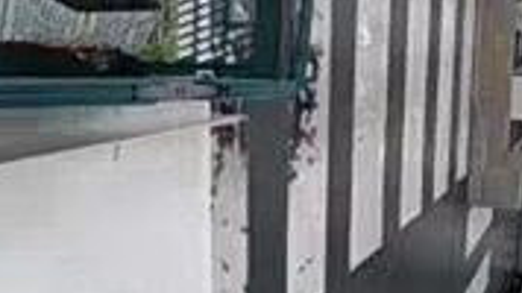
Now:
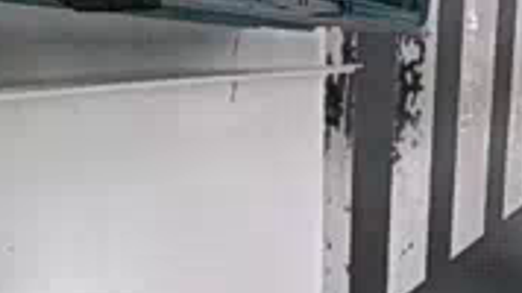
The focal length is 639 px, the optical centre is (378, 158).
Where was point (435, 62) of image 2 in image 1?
[329, 79]
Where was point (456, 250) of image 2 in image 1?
[354, 262]
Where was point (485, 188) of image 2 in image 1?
[382, 200]
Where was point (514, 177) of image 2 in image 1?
[410, 187]
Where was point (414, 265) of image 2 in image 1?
[314, 279]
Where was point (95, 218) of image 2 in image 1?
out of view
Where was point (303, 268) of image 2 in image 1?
out of view
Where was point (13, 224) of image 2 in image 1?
out of view
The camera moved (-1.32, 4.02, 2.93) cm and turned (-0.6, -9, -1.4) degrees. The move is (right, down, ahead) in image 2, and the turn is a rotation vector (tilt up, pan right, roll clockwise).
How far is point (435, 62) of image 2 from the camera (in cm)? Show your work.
Match in image 1: (329, 79)
Lens distortion: small
Corrected for the turn = (329, 79) rotated by (0.6, 9, 1.4) degrees = (432, 72)
Disparity in y = 72 − 62 = 10 px
Pixels from centre = 72 − 158 = -86 px
Depth = (focal length × move down − pixels from centre × move ahead) / disparity = (639 × 4.02 − (-86) × 2.93) / 10 = (2568.78 − (-251.98)) / 10 = 2820.76 / 10 = 282.1 cm
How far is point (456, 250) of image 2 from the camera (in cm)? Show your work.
Match in image 1: (354, 262)
Lens distortion: small
Corrected for the turn = (354, 262) rotated by (0.6, 9, 1.4) degrees = (452, 256)
Disparity in y = 256 − 250 = 6 px, too small to triangulate
Depth ≈ 339.4 cm
